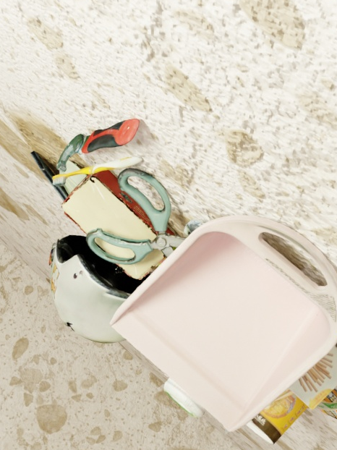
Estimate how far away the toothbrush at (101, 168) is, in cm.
93.8
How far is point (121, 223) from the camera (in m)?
0.96
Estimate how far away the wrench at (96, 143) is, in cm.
88.7
